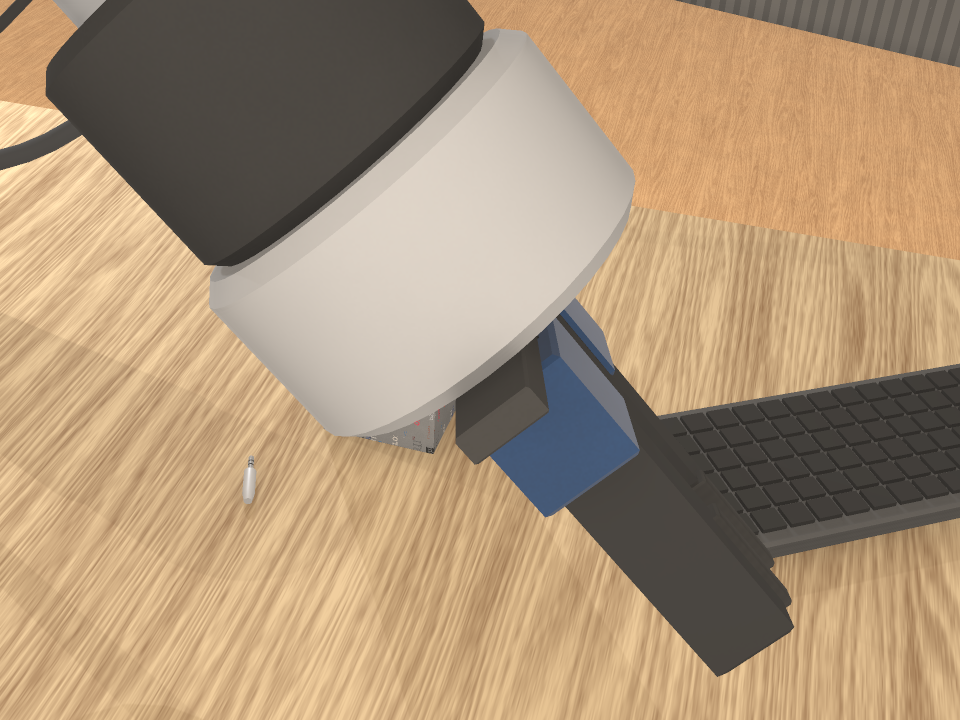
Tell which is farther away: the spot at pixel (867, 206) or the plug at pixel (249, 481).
The spot at pixel (867, 206).
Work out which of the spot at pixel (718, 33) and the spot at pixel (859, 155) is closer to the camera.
The spot at pixel (859, 155).
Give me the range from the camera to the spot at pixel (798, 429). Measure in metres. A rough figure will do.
0.80 metres.
